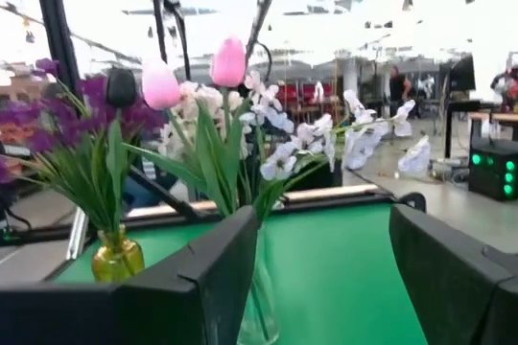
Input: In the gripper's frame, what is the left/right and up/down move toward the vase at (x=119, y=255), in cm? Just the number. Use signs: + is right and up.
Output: -24.9, -20.9
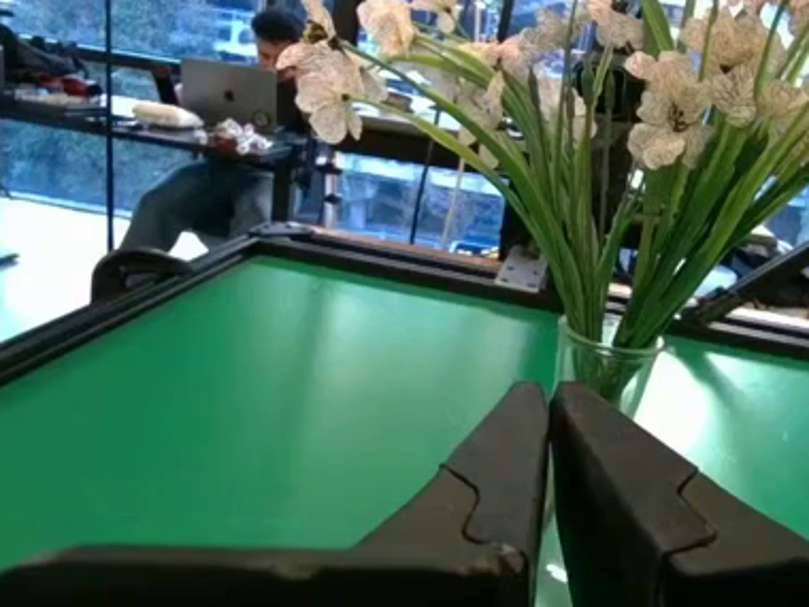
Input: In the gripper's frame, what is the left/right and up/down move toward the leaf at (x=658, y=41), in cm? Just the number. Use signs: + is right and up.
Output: 5.2, 5.5
